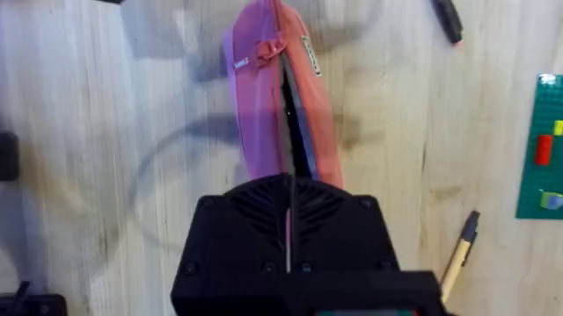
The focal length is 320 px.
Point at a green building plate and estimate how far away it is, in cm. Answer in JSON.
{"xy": [530, 189], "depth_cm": 36.0}
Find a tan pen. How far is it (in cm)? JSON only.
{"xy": [461, 254], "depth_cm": 35.8}
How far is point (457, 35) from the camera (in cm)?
32.1
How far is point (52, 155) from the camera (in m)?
0.313
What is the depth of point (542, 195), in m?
0.362
